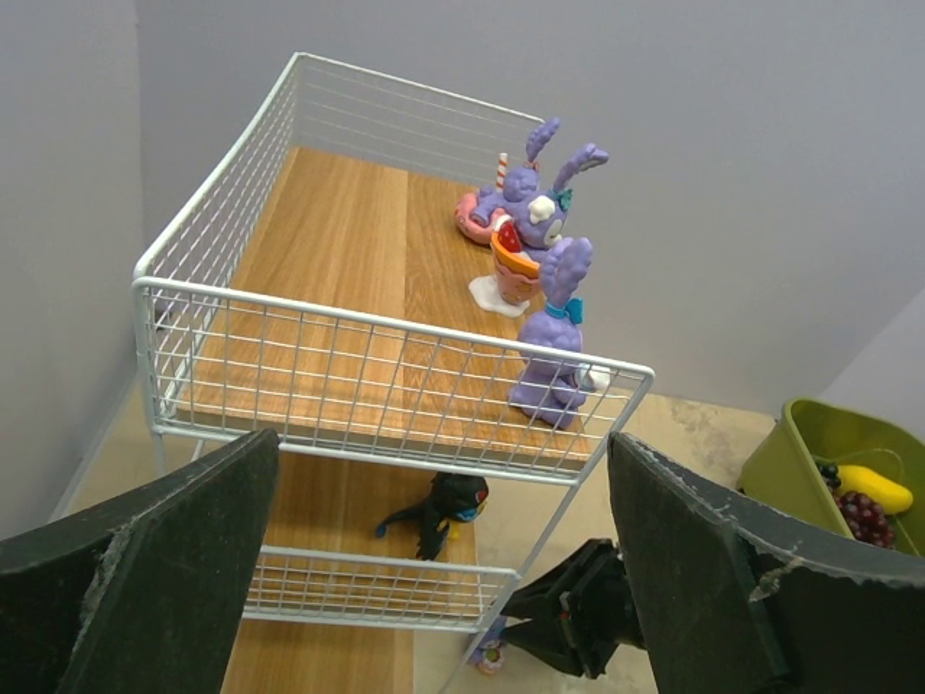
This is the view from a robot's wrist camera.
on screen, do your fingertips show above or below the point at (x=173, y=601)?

above

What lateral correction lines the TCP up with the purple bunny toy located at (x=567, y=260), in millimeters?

right 51 mm

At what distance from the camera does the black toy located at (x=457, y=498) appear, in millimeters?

380 mm

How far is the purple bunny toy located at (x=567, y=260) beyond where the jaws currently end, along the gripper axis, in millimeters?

114 mm

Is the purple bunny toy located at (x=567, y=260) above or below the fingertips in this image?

above

